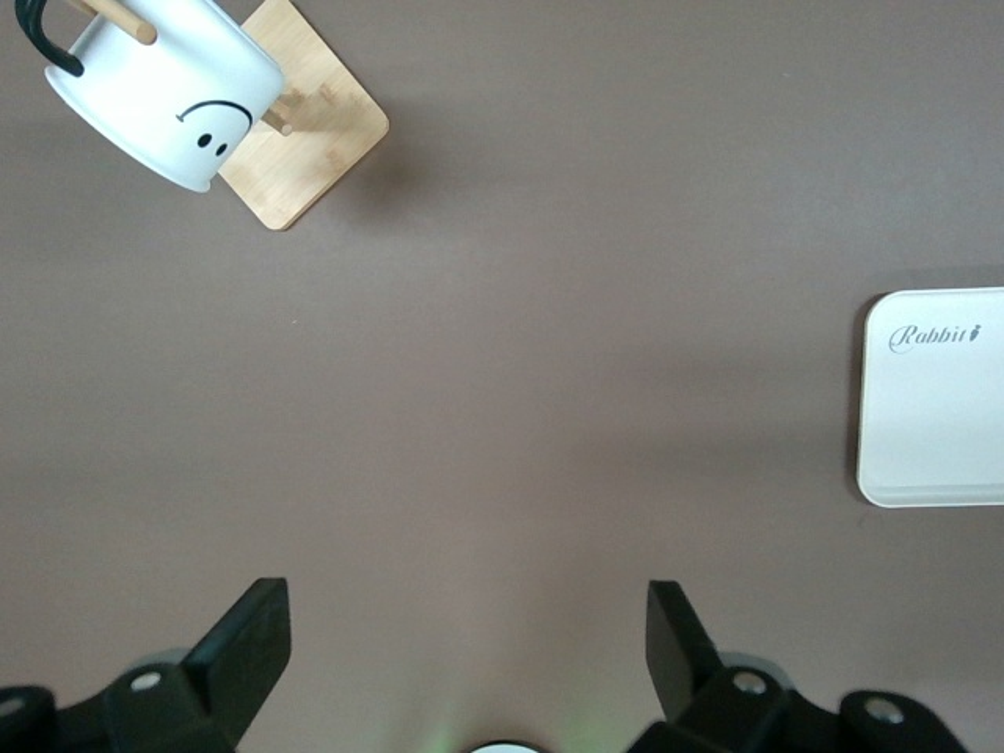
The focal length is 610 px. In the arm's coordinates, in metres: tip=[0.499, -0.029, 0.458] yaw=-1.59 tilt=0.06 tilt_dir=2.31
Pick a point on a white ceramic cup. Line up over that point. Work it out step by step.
White ceramic cup: at (176, 101)
Where the gripper would land: (516, 386)
Offset right in the picture: about -0.162 m
Offset up in the picture: about 0.190 m
Picture right, in the arm's axes = (cos(yaw), sin(yaw)) = (cos(-1.59), sin(-1.59)) = (-0.019, -1.000)
Picture up, in the arm's axes = (-sin(yaw), cos(yaw)) = (1.000, -0.019)
Move = offset right * picture right + offset up * picture up = -0.162 * (-0.019, -1.000) + 0.190 * (1.000, -0.019) = (0.193, 0.158) m
Target = tip + move = (0.499, -0.029) + (0.193, 0.158) = (0.692, 0.129) m
Distance to move = sqrt(0.193^2 + 0.158^2) = 0.249 m
Already lined up (within 0.02 m)? 0.249 >= 0.02, so no
